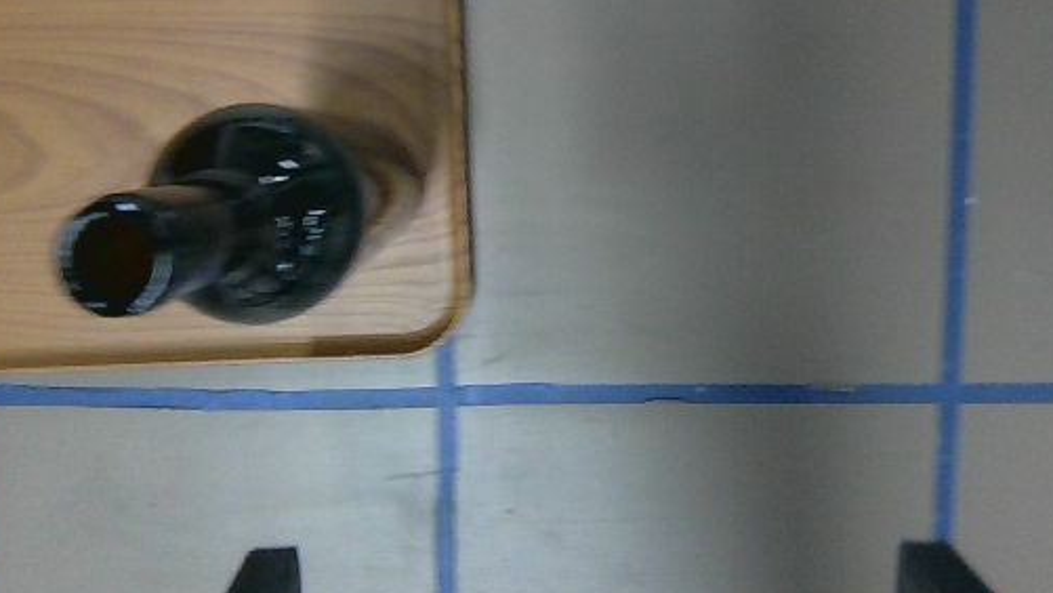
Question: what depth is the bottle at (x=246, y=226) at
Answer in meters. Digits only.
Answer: 0.276

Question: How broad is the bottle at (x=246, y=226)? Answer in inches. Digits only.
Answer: 2.8

